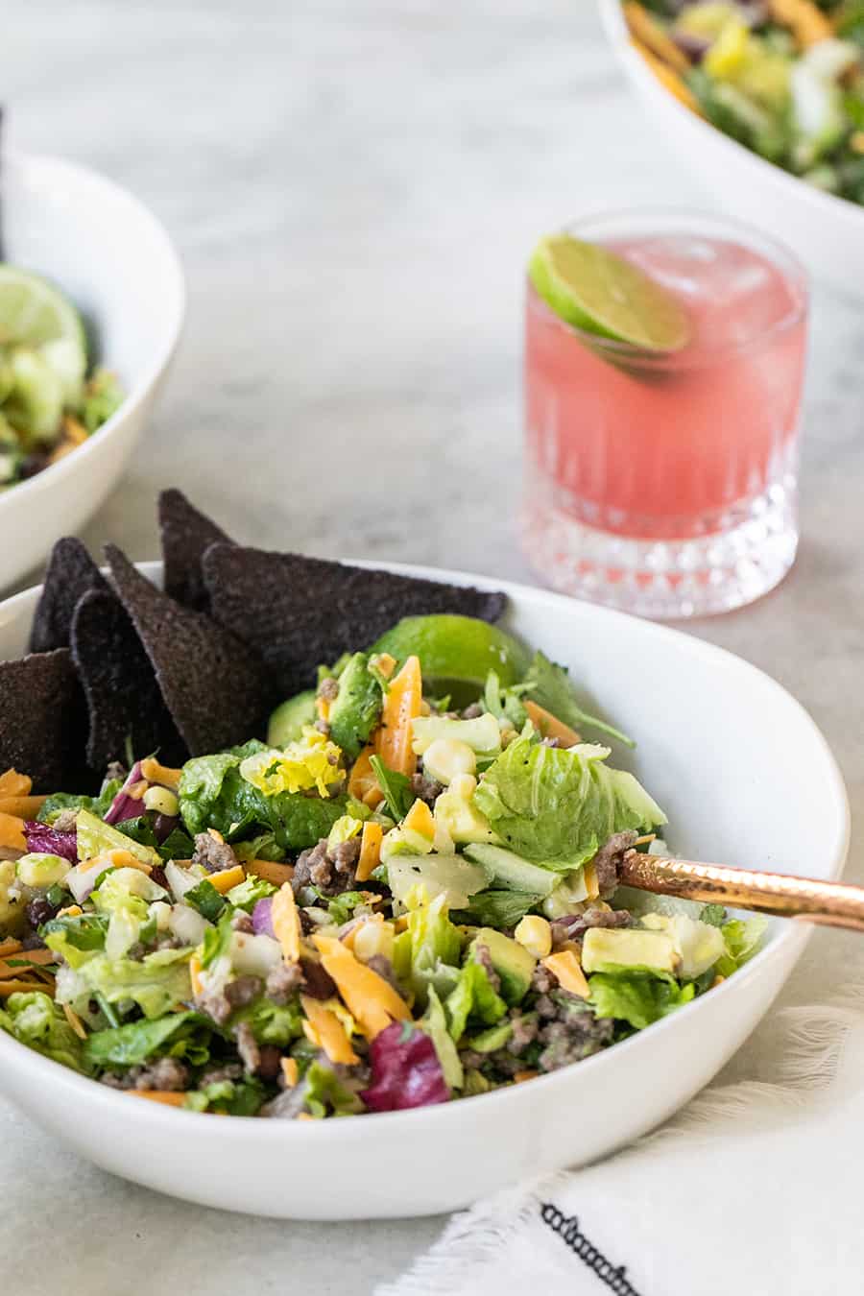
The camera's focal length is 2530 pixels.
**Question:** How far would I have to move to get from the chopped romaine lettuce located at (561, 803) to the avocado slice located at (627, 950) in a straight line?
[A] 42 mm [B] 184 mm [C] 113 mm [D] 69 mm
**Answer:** [A] 42 mm

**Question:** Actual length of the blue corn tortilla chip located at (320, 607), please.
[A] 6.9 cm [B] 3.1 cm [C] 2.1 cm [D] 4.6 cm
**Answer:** [A] 6.9 cm

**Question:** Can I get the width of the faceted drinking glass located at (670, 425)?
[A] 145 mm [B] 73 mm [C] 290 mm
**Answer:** [B] 73 mm

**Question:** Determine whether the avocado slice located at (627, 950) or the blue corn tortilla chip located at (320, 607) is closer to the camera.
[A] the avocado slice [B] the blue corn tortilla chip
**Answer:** [A] the avocado slice

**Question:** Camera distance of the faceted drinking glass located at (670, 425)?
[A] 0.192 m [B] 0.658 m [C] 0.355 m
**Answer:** [B] 0.658 m

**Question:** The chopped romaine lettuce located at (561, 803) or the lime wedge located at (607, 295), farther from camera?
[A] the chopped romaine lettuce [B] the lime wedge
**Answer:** [B] the lime wedge

